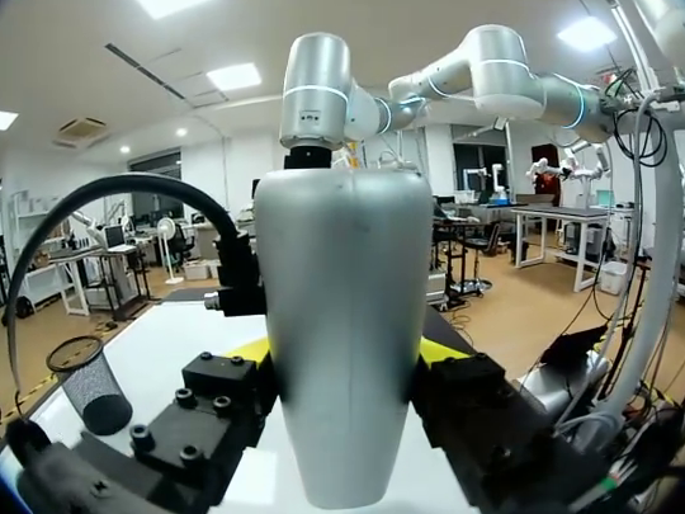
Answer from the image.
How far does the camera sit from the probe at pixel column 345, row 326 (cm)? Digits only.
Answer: 7
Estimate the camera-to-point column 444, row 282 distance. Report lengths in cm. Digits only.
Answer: 211
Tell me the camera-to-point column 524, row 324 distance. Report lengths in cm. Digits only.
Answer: 164
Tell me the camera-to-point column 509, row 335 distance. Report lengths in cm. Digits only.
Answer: 156
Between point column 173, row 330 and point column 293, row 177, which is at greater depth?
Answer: point column 173, row 330
